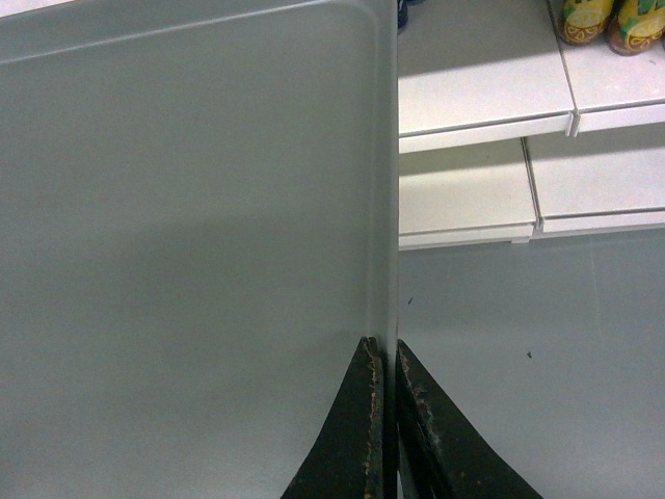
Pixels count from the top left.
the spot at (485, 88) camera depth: 25.4 inches
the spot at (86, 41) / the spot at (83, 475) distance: 7.1 inches
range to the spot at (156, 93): 6.6 inches
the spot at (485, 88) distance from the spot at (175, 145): 24.0 inches
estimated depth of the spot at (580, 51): 25.0 inches
